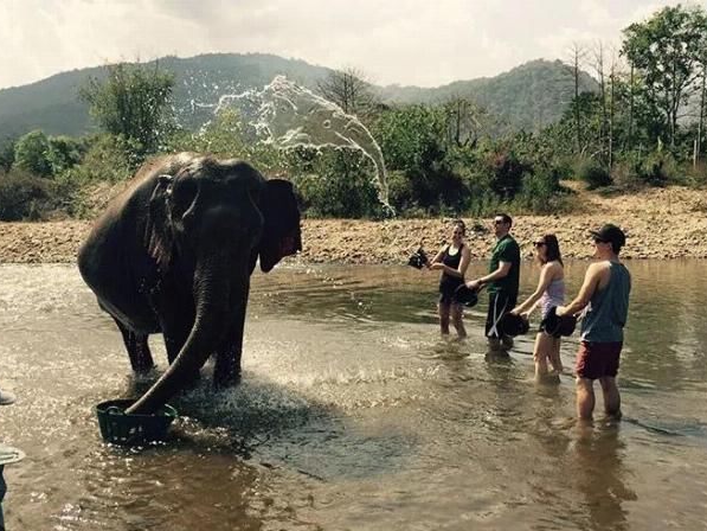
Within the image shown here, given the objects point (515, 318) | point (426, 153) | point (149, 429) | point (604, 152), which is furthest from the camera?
point (604, 152)

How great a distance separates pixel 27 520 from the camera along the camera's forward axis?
17.2 feet

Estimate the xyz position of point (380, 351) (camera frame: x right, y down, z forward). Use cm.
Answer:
(39, 122, 1104)

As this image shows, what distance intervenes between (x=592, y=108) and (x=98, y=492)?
5764 cm

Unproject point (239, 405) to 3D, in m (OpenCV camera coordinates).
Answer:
(-1.18, 1.46, 8.08)

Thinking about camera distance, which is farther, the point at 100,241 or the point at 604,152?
the point at 604,152

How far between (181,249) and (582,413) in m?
4.13

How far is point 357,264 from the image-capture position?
85.7 feet

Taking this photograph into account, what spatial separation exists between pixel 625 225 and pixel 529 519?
27555 millimetres

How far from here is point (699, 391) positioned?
869 cm

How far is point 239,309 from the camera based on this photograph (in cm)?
746

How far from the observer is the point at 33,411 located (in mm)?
7928

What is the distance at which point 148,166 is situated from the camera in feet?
29.7

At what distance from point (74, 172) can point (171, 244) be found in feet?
126

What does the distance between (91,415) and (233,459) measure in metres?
2.09

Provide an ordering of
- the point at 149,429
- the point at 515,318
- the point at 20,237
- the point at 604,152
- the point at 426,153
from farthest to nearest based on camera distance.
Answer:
1. the point at 604,152
2. the point at 426,153
3. the point at 20,237
4. the point at 515,318
5. the point at 149,429

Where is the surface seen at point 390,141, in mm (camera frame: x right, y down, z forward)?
(1819, -6135, 38586)

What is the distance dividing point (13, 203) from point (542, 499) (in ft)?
121

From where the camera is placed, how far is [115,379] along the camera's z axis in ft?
31.3

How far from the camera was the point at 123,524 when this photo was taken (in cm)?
516

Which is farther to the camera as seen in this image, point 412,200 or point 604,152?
point 604,152

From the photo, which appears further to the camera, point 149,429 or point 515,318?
point 515,318

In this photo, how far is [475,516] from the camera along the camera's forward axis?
17.3 ft
